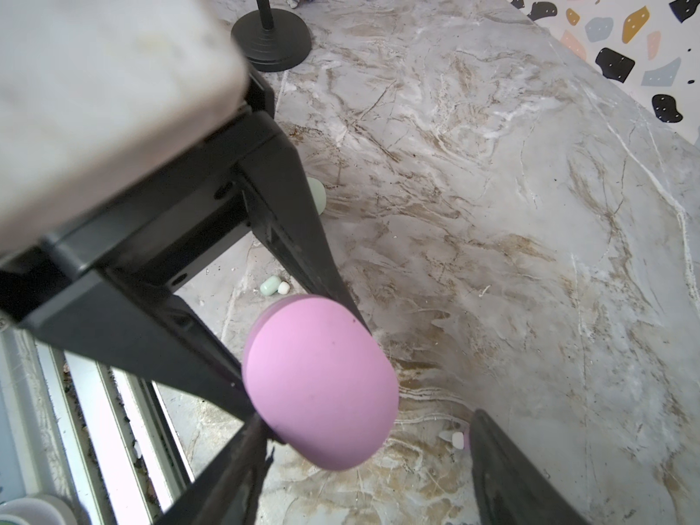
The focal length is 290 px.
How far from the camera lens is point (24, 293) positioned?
0.089 metres

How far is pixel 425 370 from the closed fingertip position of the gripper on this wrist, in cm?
20.1

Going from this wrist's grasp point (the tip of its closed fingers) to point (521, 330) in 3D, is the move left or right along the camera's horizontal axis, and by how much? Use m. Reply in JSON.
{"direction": "right", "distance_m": 0.172}

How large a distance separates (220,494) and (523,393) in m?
0.289

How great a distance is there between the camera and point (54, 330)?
0.251 ft

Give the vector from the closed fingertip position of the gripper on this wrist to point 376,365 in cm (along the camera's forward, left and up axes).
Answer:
(0.8, -0.4, 1.6)

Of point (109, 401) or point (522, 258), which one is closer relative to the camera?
point (109, 401)

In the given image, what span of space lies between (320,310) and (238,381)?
3.4 cm

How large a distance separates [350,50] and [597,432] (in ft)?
1.766

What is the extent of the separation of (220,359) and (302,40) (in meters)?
0.475

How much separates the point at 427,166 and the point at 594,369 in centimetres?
27.4

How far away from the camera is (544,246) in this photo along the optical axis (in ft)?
1.065

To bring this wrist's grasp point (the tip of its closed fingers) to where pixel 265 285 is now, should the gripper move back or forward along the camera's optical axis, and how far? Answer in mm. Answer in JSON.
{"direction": "forward", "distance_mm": 204}

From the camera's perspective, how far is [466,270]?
31.5 centimetres

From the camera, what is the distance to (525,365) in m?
0.278

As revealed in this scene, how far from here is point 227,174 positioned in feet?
0.310

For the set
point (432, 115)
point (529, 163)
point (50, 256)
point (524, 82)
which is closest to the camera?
point (50, 256)

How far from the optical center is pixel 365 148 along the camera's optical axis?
0.376 meters

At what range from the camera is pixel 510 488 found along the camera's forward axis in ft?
0.216

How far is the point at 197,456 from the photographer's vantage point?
0.256 m

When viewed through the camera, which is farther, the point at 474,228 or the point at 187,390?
the point at 474,228

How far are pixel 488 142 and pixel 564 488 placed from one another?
1.187 ft

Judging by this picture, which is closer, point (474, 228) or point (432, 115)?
point (474, 228)

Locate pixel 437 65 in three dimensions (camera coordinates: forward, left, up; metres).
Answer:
(0.435, -0.135, 0.280)

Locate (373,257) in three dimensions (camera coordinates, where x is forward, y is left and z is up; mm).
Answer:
(321, -27, 6)

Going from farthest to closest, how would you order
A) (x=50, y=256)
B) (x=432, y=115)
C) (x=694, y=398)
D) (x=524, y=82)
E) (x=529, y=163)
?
1. (x=524, y=82)
2. (x=432, y=115)
3. (x=529, y=163)
4. (x=694, y=398)
5. (x=50, y=256)

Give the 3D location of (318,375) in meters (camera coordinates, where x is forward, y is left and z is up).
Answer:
(0.094, 0.009, -0.033)
